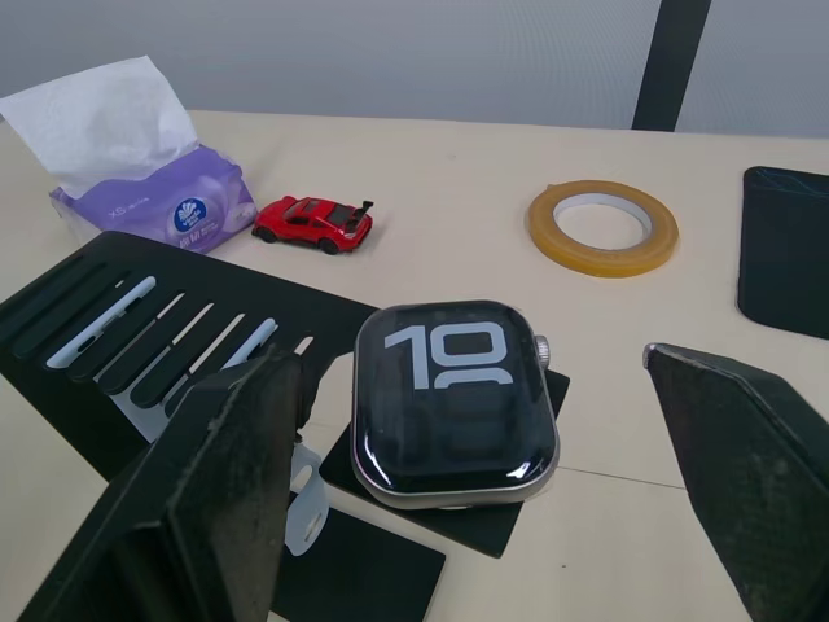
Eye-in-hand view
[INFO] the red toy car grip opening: 3.8 cm
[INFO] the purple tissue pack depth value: 35.8 cm
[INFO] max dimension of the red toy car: 9.5 cm
